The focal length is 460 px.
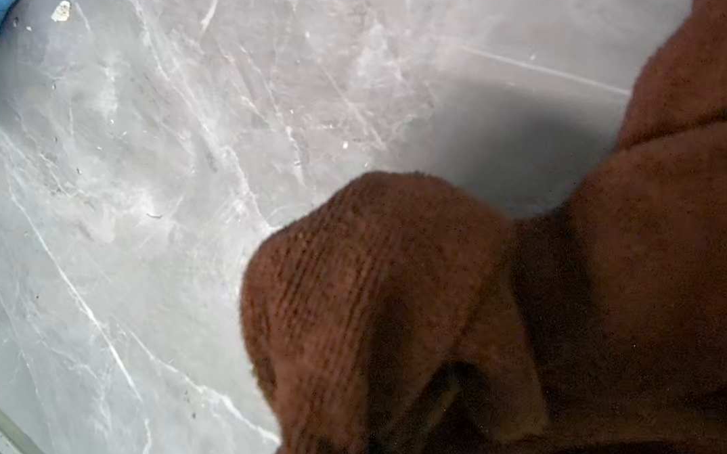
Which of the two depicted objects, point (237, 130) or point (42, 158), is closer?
point (237, 130)

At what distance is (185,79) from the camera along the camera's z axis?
0.530 feet

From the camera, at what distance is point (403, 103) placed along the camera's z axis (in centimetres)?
13.2

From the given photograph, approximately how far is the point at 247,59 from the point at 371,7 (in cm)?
4.7

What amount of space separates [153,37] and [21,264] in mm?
131

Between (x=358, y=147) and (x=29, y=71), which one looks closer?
(x=358, y=147)

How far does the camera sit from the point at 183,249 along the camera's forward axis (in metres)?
0.17

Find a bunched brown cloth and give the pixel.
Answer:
(675, 242)

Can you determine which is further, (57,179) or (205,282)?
(57,179)

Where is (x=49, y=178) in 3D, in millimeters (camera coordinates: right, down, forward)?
(-146, -21, 197)

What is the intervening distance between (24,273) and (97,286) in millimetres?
56

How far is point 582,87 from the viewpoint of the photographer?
4.53 inches

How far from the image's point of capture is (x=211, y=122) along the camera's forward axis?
159 millimetres

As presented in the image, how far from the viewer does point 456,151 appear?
12.8 centimetres

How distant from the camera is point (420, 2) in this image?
12.7 cm

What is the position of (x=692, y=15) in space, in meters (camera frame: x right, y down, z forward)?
(0.070, -0.043, 0.101)

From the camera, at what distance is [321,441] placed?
0.07m

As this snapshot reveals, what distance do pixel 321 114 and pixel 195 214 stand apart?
6.2 centimetres
